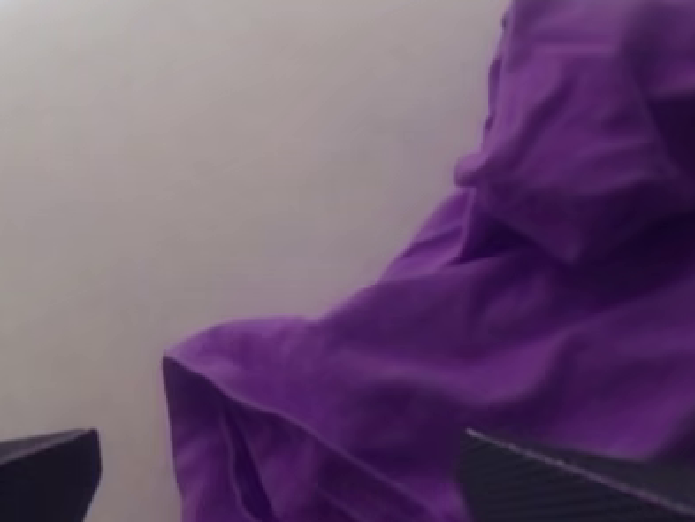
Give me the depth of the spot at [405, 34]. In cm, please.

28.4 centimeters

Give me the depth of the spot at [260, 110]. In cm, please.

28.2 centimeters

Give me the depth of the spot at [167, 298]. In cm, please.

25.5 centimeters

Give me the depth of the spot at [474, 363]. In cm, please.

19.9 centimeters

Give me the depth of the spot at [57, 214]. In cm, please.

28.2 centimeters

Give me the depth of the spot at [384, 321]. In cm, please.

20.4 centimeters

